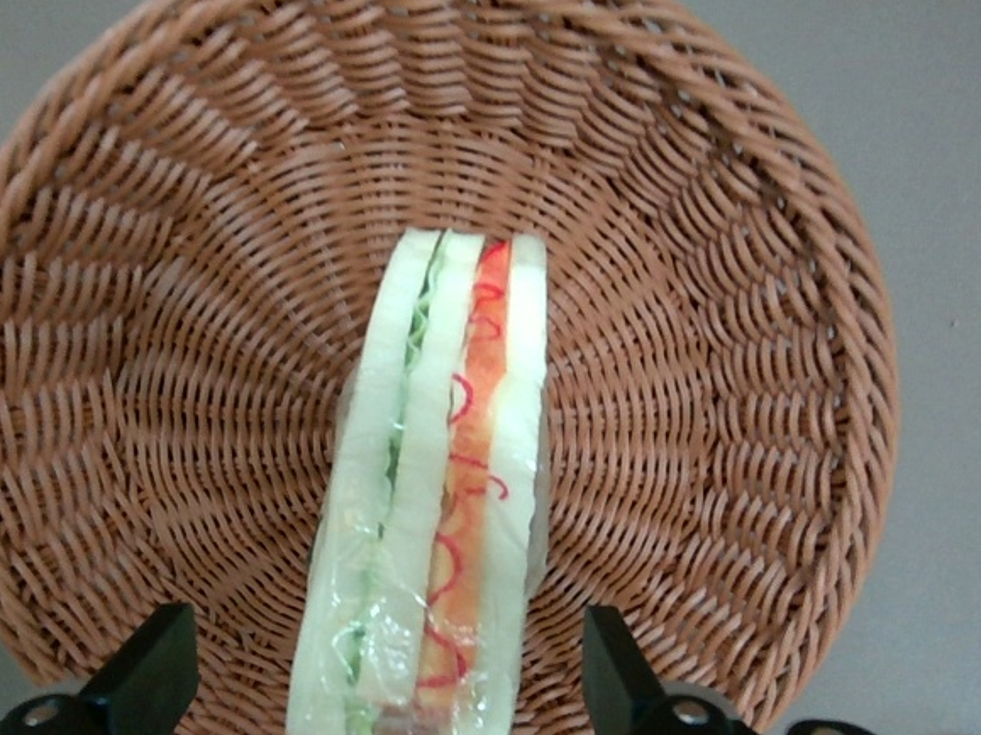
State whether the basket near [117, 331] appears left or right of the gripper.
left
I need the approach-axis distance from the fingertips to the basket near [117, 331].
~8.4 centimeters
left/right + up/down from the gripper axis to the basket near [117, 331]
left: 10.4 centimeters; up: 6.6 centimeters
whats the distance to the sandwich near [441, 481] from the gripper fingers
~3.6 centimeters
